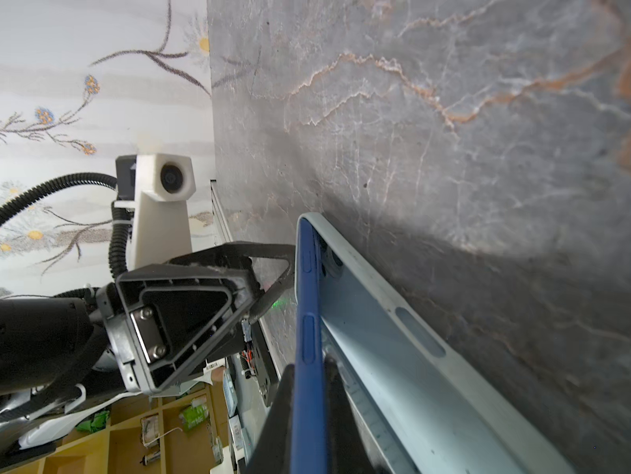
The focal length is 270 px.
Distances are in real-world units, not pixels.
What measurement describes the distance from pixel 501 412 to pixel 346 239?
8.9cm

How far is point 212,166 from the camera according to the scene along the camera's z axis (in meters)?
0.562

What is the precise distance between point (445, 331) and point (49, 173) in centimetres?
62.4

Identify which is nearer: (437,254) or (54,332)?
(437,254)

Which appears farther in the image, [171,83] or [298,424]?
[171,83]

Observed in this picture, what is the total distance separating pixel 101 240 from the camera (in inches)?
21.69

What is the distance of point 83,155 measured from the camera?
452 millimetres

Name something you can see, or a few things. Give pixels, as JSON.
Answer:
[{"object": "phone case", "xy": [394, 369]}]

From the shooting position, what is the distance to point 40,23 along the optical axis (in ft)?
1.133

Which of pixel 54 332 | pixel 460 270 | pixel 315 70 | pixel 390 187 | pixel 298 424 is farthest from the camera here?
pixel 54 332

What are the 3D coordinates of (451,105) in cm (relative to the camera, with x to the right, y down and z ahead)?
(4.2, -3.8, 8.2)

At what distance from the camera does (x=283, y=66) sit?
182 millimetres

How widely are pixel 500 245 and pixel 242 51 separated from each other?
281 mm

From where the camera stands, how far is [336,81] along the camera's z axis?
0.131 metres

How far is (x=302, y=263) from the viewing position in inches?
4.65

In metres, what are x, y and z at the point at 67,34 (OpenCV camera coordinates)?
(-0.350, -0.267, 0.362)

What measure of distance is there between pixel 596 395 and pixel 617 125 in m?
0.056

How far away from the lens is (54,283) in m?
0.557
